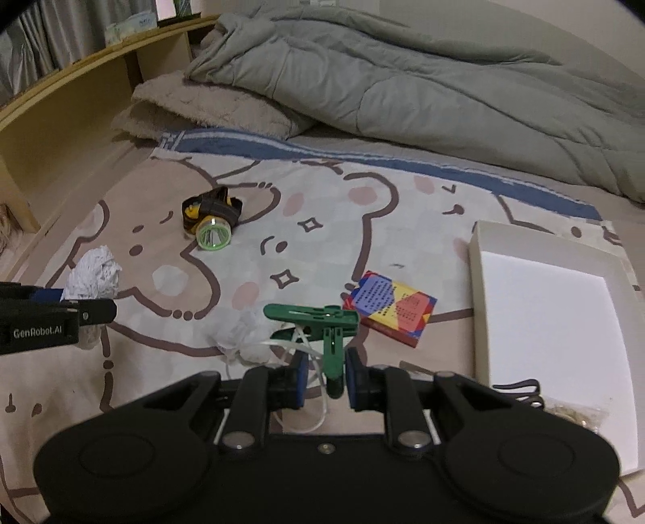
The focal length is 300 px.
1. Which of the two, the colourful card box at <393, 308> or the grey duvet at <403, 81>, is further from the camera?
The grey duvet
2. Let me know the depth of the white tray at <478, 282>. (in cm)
31.2 cm
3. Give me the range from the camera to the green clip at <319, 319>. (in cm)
14.5 cm
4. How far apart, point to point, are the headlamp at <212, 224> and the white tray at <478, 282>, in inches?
13.7 in
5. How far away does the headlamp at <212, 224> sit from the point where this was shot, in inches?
15.2 in
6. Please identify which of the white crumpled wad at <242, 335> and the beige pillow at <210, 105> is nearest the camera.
The white crumpled wad
